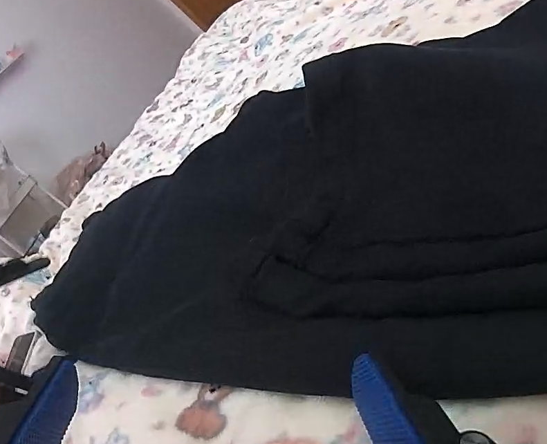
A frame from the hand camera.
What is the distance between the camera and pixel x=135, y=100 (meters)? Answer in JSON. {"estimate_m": 2.9}
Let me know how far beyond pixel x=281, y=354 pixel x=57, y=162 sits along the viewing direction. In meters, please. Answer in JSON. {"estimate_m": 2.2}
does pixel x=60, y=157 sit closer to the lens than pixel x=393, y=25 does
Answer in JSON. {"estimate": false}
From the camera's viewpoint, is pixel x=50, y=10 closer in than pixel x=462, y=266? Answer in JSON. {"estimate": false}
